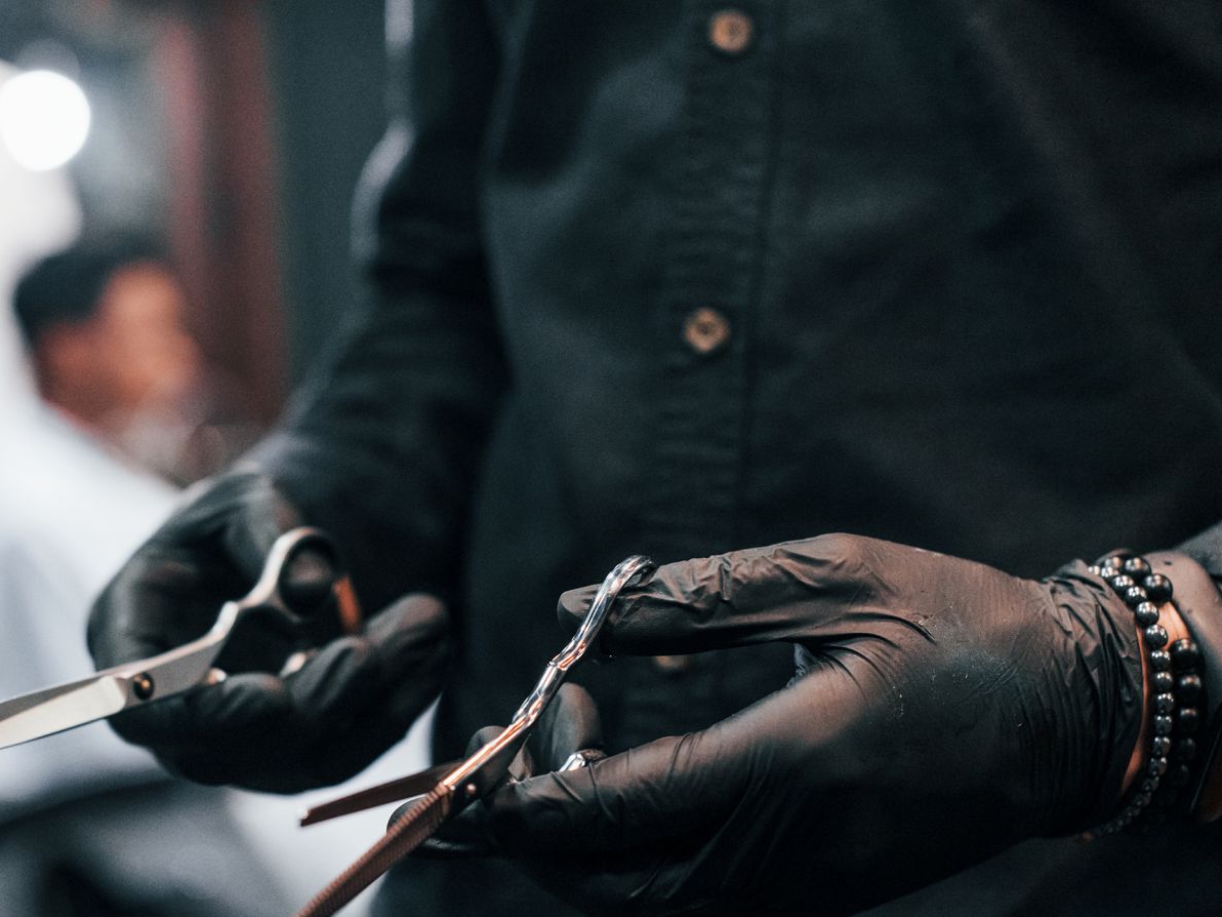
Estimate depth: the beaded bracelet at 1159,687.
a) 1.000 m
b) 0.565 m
b
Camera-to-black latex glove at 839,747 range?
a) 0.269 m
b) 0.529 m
b
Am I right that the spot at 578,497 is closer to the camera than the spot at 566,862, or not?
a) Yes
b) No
b
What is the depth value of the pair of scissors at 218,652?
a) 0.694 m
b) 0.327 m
a
